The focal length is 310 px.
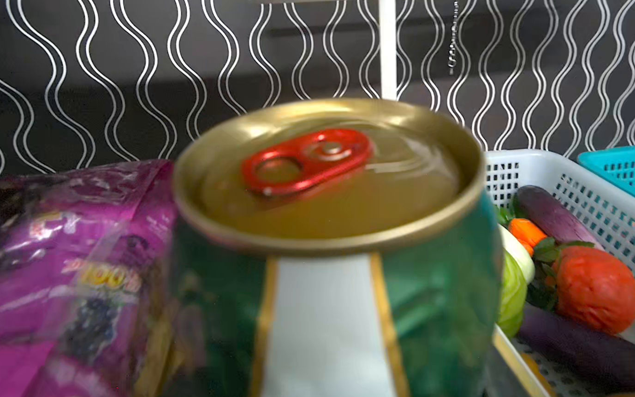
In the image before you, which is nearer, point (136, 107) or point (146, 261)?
point (146, 261)

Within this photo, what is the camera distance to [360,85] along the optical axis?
36.7 centimetres

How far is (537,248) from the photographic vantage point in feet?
1.164

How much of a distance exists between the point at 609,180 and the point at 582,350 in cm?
20.0

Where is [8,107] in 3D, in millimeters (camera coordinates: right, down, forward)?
(-305, -87, 330)

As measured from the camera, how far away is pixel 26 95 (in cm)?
32.7

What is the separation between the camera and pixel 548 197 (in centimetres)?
37.3

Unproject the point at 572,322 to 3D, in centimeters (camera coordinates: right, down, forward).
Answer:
(22.9, 10.3, 27.4)

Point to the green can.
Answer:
[333, 252]

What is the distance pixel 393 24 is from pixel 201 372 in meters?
0.202

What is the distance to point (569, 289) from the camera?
27.4 cm

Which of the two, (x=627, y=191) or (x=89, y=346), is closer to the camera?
(x=89, y=346)

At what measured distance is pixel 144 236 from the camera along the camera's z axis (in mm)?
144

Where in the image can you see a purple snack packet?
(32, 276)

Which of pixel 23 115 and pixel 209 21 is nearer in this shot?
pixel 209 21

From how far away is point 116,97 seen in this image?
33.9cm

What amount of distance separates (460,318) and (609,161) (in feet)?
1.629

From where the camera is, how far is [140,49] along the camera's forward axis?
1.050 ft

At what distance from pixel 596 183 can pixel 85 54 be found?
1.875 feet
